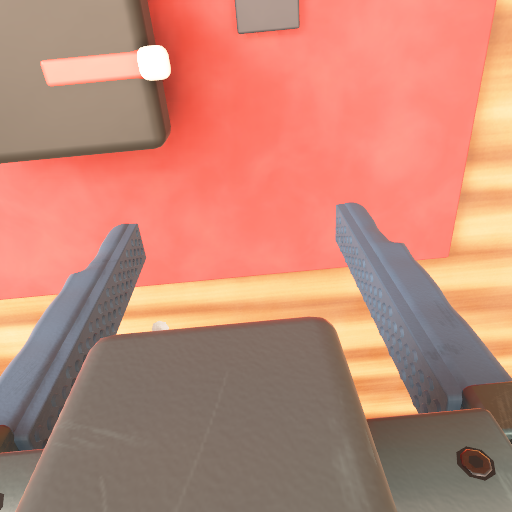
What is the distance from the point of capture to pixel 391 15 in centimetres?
24.4

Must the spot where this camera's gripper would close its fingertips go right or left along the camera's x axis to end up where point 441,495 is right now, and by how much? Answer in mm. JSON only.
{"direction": "right", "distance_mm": 31}

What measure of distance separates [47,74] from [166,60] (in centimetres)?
6.1

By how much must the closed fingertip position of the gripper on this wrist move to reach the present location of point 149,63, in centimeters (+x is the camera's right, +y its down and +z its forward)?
(-4.6, -8.6, 3.1)

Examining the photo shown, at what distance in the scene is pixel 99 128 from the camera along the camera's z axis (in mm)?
219

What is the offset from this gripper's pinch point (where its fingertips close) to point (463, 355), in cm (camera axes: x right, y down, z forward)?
(5.1, 3.1, -8.3)

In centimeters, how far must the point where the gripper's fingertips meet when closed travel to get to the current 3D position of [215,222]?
14.3

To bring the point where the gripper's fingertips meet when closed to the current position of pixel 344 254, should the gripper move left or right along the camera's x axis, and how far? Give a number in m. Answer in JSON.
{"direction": "right", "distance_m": 0.042}

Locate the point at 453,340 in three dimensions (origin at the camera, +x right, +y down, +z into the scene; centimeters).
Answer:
(4.4, 1.9, 8.9)

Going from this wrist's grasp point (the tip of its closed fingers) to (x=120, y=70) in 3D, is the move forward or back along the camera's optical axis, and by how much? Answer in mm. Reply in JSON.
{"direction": "forward", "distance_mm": 36}

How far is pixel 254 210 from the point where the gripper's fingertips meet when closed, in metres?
0.139

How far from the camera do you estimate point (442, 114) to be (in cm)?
27.5

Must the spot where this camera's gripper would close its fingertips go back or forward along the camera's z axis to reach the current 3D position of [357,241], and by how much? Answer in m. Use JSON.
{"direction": "back", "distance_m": 0.033}

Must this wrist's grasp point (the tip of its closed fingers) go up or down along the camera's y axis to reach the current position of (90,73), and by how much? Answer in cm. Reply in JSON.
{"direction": "up", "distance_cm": 8.3}

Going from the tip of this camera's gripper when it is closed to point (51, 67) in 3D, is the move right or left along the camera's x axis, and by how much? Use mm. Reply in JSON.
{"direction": "left", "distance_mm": 96}

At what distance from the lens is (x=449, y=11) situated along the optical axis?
9.62 inches

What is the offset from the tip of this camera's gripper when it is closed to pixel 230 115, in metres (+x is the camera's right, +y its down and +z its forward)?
(-0.010, -0.084, 0.101)

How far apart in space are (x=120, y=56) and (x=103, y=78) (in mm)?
14

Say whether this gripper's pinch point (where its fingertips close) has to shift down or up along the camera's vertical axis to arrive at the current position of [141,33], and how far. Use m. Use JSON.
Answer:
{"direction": "up", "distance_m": 0.101}
